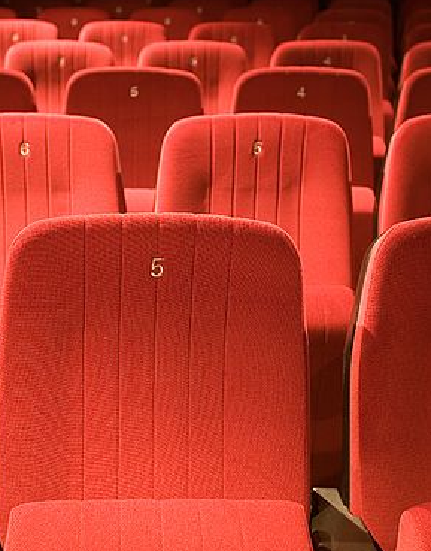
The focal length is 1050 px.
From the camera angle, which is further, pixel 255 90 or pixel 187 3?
pixel 187 3

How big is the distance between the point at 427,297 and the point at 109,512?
1.19 ft

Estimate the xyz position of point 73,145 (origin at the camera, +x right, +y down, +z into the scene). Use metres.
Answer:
(-0.21, -0.19, 1.58)

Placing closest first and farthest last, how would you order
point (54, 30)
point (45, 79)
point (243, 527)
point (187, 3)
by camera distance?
point (243, 527)
point (45, 79)
point (54, 30)
point (187, 3)

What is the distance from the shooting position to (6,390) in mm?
973

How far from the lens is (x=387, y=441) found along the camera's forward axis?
3.28 feet

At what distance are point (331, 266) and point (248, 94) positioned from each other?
63 centimetres

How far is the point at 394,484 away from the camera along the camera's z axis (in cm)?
100

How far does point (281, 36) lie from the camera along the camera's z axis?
13.4 feet

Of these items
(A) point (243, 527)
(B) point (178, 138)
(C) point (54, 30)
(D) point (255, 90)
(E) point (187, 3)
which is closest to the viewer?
(A) point (243, 527)

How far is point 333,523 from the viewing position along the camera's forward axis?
39.7 inches

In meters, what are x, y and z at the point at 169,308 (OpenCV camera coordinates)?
(-0.04, 0.03, 1.00)

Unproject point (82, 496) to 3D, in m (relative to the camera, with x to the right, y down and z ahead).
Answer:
(-0.13, 0.21, 0.99)

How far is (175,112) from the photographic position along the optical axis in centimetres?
211

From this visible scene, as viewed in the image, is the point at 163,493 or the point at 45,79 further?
the point at 45,79

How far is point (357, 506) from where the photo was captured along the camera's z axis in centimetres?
101

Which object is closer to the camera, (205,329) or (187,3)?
(205,329)

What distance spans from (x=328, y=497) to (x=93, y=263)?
0.42 m

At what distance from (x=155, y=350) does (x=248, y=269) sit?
12 centimetres

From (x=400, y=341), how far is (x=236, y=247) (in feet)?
0.60

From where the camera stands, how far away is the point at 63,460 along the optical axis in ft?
3.22

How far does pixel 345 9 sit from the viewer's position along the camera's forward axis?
4420 millimetres

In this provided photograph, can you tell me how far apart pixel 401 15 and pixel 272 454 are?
4523 mm
